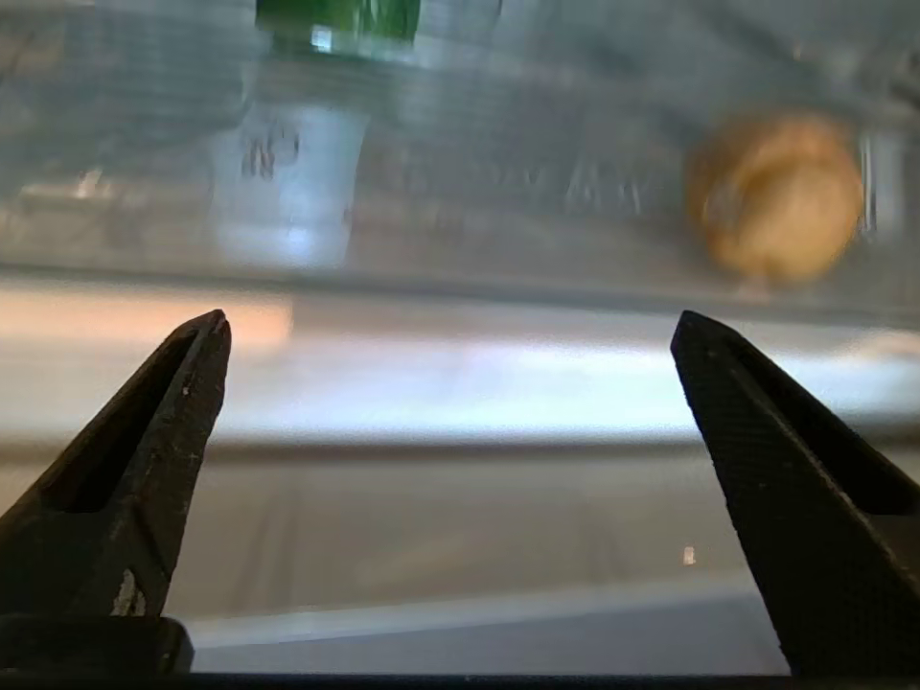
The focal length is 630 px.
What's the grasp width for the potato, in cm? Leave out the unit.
7.4

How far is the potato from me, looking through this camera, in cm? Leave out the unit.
24.5

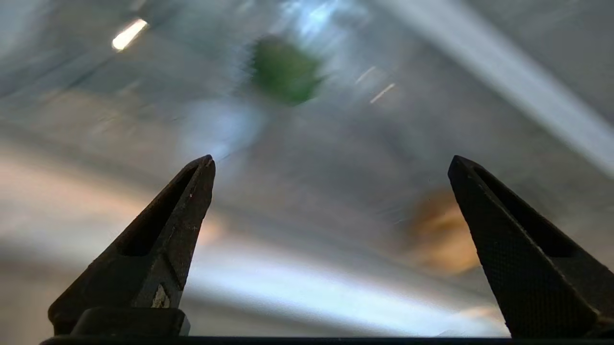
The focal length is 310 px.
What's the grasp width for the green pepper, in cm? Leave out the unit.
4.1

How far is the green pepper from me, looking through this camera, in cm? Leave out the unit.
16.7

